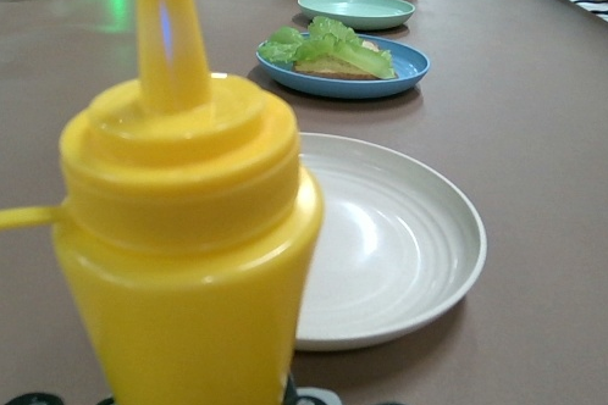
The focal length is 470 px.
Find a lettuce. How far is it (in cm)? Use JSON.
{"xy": [332, 39], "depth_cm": 49.5}
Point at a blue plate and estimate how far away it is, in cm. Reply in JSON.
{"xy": [410, 64], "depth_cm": 56.8}
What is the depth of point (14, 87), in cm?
48.8
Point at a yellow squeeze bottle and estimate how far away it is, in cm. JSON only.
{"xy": [188, 225], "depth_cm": 6.0}
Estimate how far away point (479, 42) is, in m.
0.718
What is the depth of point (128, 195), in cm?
5.7
